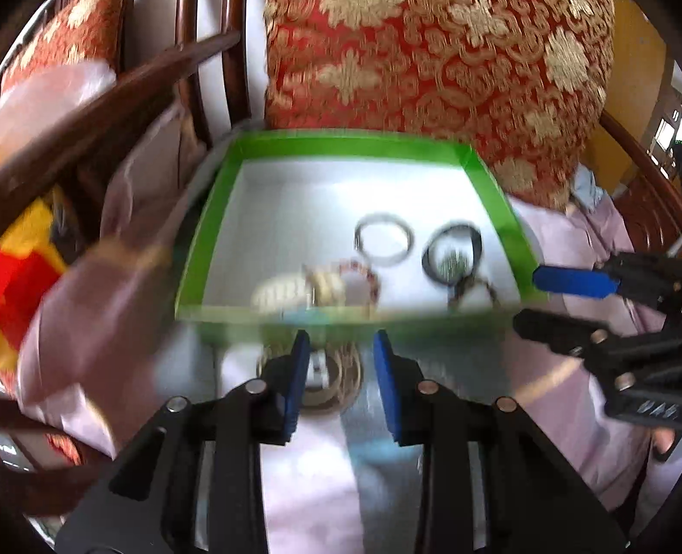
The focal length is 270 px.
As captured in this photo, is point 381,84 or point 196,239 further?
point 381,84

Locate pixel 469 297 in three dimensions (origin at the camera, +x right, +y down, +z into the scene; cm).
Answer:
(12.5, 2.0, 23.4)

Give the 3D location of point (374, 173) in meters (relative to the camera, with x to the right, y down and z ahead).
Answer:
(0.040, -0.122, 0.294)

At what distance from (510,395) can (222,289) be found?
0.907ft

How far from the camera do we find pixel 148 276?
0.465ft

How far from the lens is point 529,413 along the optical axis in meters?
0.174

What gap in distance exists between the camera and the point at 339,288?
0.589 feet

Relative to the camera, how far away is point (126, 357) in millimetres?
129

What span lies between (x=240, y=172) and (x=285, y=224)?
0.264 feet

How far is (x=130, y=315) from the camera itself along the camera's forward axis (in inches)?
5.14

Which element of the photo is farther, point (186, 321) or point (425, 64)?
point (425, 64)

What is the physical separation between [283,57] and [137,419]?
344 millimetres

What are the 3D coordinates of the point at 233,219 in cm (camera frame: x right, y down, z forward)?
(-10.8, -5.7, 24.7)

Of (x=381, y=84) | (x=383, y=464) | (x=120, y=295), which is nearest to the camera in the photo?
(x=120, y=295)

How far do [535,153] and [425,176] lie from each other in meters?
0.150

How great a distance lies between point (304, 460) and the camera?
0.157 meters

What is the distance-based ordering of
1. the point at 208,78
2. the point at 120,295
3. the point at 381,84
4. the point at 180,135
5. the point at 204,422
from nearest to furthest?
the point at 204,422 < the point at 120,295 < the point at 180,135 < the point at 381,84 < the point at 208,78

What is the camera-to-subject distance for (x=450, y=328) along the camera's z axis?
18.4cm

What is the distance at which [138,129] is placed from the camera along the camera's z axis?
5.25 inches

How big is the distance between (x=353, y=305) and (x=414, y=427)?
0.542 feet

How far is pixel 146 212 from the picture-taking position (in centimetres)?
15.2

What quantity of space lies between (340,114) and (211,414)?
0.888ft
